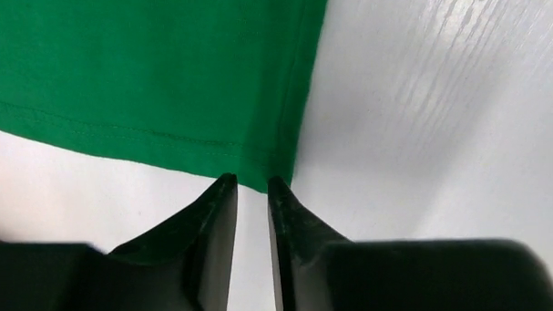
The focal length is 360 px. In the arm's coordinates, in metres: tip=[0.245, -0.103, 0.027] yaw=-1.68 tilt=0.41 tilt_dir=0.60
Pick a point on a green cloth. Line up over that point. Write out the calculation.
Green cloth: at (147, 38)
Going straight down, the gripper lands at: (258, 160)
Gap right in the picture ~ -0.045 m
Gap up in the picture ~ 0.052 m
Picture right, in the arm's axes = (cos(yaw), sin(yaw)) = (cos(-1.68), sin(-1.68)) = (-0.109, -0.994)
Picture up, in the arm's axes = (-sin(yaw), cos(yaw)) = (0.994, -0.109)
Move = gap right * picture right + gap up * picture up = -0.045 * (-0.109, -0.994) + 0.052 * (0.994, -0.109) = (0.057, 0.039) m
New position = tip + move = (0.245, -0.103) + (0.057, 0.039) = (0.302, -0.064) m
Length of the move = sqrt(0.057**2 + 0.039**2) = 0.069 m
Lined up to begin with (within 0.02 m)? 0.069 >= 0.02, so no
